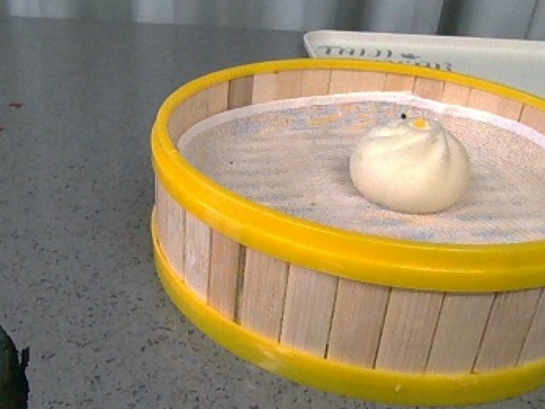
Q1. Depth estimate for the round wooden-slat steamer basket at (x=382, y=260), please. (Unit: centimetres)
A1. 20.4 centimetres

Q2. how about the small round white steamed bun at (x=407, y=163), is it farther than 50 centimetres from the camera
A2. No

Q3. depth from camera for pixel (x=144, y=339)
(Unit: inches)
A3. 9.8 inches

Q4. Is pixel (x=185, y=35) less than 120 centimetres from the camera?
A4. Yes

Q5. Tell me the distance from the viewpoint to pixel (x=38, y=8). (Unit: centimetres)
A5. 71.7 centimetres

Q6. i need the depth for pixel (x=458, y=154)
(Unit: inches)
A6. 12.1 inches

